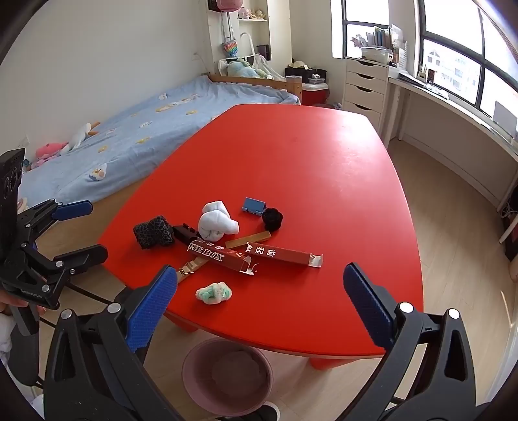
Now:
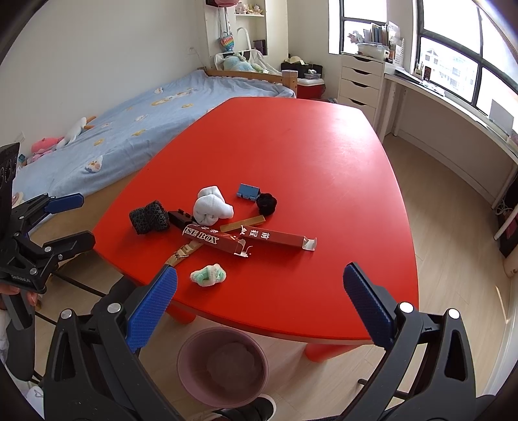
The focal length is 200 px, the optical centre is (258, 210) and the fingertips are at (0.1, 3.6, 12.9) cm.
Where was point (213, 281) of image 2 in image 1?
[219, 300]
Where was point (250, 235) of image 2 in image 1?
[256, 252]
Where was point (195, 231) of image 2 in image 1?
[200, 247]
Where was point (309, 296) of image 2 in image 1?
[315, 313]
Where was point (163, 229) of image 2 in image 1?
[168, 244]
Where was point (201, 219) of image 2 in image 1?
[206, 235]
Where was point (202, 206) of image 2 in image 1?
[207, 222]
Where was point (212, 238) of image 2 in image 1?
[217, 255]
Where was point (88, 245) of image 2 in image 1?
[100, 260]
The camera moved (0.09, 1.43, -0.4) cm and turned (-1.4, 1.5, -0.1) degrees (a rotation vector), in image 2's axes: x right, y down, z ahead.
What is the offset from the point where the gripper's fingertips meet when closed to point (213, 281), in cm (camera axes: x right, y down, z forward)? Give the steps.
In image 1: (219, 300)
Lens distortion: too large to triangulate
Depth ~ 19.5 cm
Right of the camera ~ -4.6 cm
Down from the camera ~ 7.5 cm
From the fingertips = (right, down, depth) - fingertips = (-4.6, 7.5, 19.5) - (0.1, 3.6, 12.9) = (-4.7, 3.9, 6.6) cm
Between the fingers? no
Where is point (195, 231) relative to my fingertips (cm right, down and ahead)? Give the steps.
In image 1: (200, 247)
Lens distortion: too large to triangulate
Depth ~ 24.2 cm
Right of the camera ~ -7.9 cm
Down from the camera ~ 2.7 cm
From the fingertips = (right, down, depth) - fingertips = (-7.9, 2.7, 24.2) - (0.1, 3.6, 12.9) = (-8.0, -0.9, 11.3) cm
Between the fingers? no
